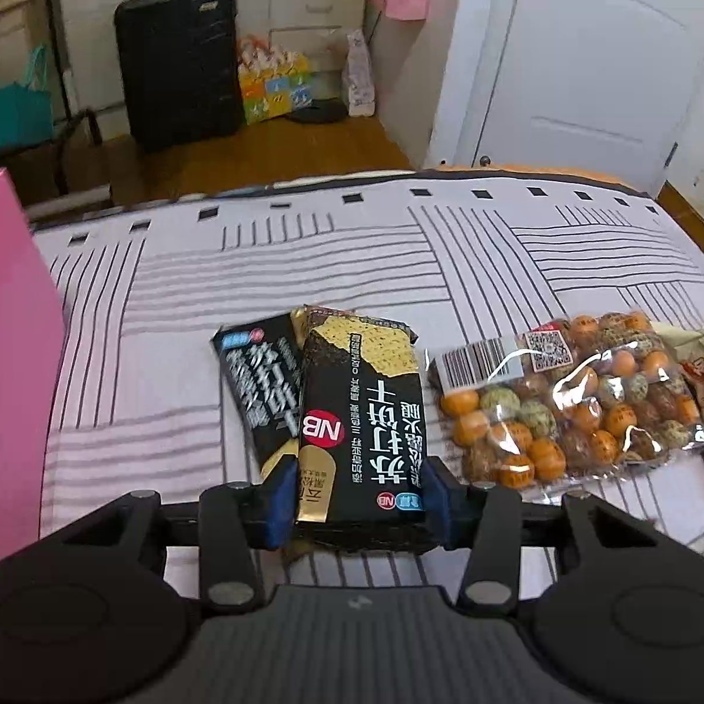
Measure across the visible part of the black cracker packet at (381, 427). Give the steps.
True size ≈ 4.6 cm
Edge pixels: (302, 426), (425, 429)
Size in pixels = √((425 − 302)² + (429 − 426)²) = 123 px
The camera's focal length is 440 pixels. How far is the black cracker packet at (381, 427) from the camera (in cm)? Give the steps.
Depth = focal length × true size / size in pixels = 440 × 4.6 / 123 = 16.5 cm
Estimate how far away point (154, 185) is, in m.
1.073
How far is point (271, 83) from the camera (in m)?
1.247
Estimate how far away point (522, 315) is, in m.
0.253
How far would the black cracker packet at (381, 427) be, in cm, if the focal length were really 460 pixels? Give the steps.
Depth = focal length × true size / size in pixels = 460 × 4.6 / 123 = 17.2 cm
